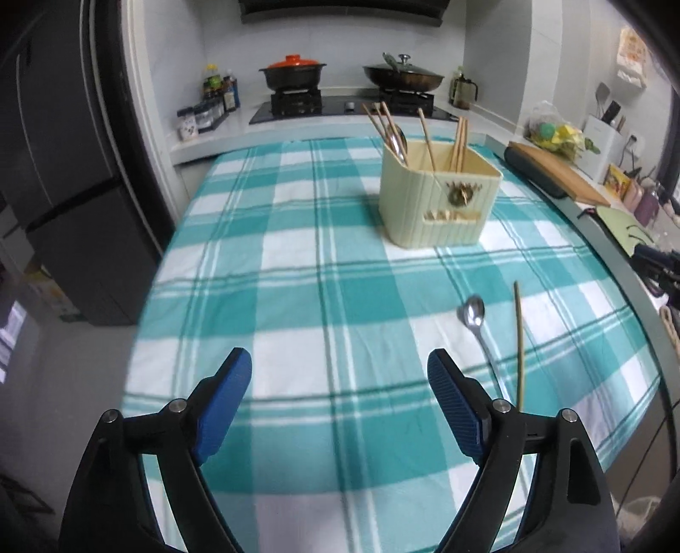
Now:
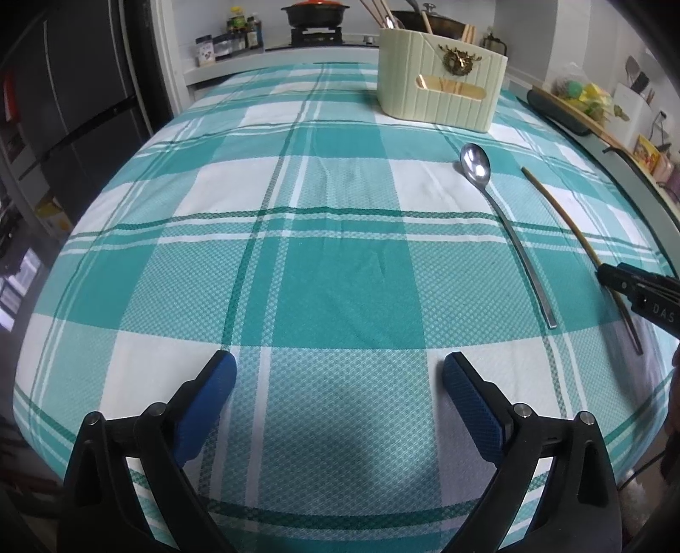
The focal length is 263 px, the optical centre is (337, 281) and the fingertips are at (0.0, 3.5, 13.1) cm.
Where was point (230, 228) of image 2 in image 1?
[312, 412]
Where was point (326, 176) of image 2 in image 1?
[368, 351]
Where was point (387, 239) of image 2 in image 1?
[420, 406]
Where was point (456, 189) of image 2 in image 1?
[460, 343]
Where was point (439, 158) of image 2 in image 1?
[446, 306]
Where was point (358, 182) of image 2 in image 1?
[392, 354]
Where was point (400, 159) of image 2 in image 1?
[417, 317]
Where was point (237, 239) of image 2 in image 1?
[323, 422]
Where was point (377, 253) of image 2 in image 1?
[416, 418]
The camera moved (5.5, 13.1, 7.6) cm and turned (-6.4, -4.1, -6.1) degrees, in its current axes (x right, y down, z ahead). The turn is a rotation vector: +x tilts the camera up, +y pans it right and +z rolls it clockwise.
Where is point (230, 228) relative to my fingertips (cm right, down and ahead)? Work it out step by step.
Match in image 1: (312, 412)
Lens distortion: too large to triangulate
Estimated depth ≈ 16.5 cm
Right of the camera ≈ -7.3 cm
Down from the camera ≈ -3.6 cm
Offset = (right, down, depth) - fingertips = (-7.3, -3.6, 16.5) - (0.0, 3.5, 13.1) = (-7.3, -7.1, 3.4) cm
If I closed now, would that point be between the fingertips? no
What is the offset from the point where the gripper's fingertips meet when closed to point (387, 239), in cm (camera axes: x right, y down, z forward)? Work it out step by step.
Match in image 1: (420, 406)
Lens distortion: too large to triangulate
Estimated depth ≈ 15.8 cm
Right of the camera = (x - centre x) · depth / focal length = (387 - 337) · 15.8 / 263 = 3.0 cm
Down from the camera = (y - centre y) · depth / focal length = (239 - 281) · 15.8 / 263 = -2.5 cm
Offset = (right, down, depth) - fingertips = (3.0, -2.5, 15.8) - (0.0, 3.5, 13.1) = (3.0, -6.0, 2.7) cm
If I closed now, would that point be between the fingertips? no
